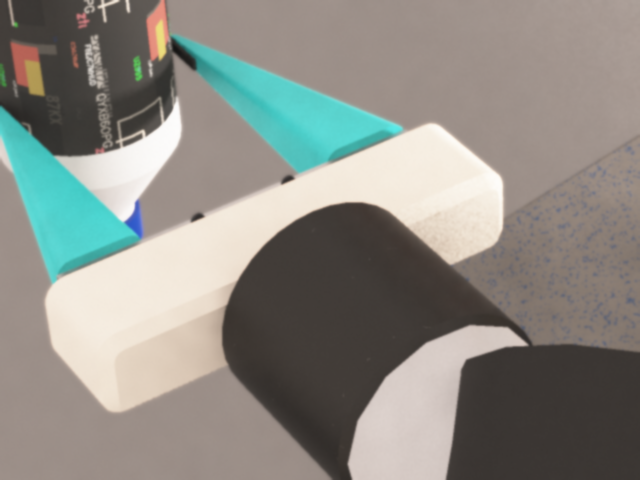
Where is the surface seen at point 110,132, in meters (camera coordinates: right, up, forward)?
(-0.073, 0.038, 0.878)

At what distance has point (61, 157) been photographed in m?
0.882

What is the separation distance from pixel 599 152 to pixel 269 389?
4.776 feet

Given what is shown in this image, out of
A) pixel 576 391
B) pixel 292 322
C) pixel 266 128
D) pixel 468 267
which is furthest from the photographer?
pixel 468 267

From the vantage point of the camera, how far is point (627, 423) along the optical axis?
66.0 centimetres

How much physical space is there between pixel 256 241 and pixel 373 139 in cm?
7.1

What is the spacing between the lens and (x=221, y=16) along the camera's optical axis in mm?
2283

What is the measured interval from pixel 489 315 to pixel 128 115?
0.652ft

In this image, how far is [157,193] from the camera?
2.227 metres

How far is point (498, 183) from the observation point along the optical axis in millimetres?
813

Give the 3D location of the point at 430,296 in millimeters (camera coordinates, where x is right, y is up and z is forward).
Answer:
(32, -16, 731)

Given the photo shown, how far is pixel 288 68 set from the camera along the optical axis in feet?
7.394

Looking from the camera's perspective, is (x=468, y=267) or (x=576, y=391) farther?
(x=468, y=267)

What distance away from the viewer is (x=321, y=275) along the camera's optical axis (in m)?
0.745

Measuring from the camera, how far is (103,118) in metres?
0.873

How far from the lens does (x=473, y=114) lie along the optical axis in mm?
2211

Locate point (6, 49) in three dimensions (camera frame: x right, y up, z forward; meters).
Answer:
(-0.108, 0.065, 0.862)

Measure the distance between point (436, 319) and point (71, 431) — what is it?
1.462m

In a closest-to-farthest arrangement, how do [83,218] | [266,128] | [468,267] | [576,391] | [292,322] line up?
1. [576,391]
2. [292,322]
3. [83,218]
4. [266,128]
5. [468,267]

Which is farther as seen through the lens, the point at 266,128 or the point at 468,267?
the point at 468,267

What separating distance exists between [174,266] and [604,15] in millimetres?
1493

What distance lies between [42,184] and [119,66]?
58 mm
